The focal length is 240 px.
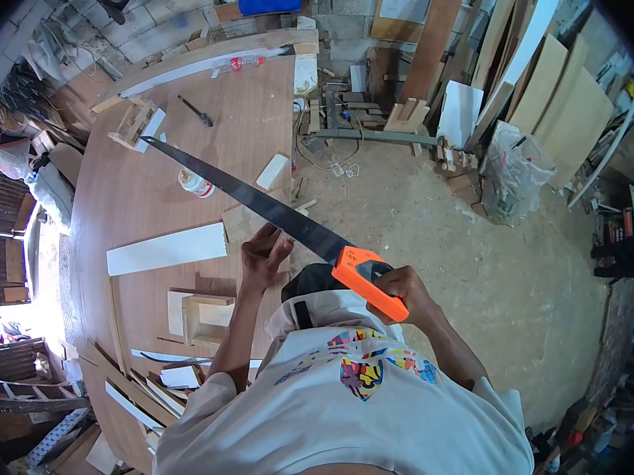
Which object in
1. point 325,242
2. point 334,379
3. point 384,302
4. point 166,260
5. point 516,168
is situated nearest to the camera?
point 334,379

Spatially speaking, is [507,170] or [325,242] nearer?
[325,242]

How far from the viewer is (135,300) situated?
2.446 feet

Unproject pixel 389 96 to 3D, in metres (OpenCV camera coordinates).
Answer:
(0.533, -1.020, 1.499)

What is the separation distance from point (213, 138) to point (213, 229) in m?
0.355

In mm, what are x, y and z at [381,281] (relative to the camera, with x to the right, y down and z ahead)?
(95, 63, 344)

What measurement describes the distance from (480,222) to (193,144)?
6.050 feet

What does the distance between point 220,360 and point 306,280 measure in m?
0.284

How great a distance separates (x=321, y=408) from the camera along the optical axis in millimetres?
204

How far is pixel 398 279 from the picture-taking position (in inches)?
12.92

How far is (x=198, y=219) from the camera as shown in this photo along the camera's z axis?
2.503ft

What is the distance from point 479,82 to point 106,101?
2.368 metres

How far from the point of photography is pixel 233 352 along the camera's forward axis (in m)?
0.374

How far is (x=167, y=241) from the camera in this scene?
2.493 feet

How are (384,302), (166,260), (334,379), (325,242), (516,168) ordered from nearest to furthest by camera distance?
(334,379), (384,302), (325,242), (166,260), (516,168)

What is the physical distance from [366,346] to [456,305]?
1478 mm

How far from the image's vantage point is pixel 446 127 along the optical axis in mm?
1459

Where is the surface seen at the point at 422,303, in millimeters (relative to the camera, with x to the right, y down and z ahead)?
(154, 95, 323)

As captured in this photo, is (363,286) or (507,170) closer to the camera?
(363,286)

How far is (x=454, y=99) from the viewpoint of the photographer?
4.132ft

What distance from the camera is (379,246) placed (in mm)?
1513

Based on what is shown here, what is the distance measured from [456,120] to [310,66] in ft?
3.825

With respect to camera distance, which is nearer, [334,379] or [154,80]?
[334,379]
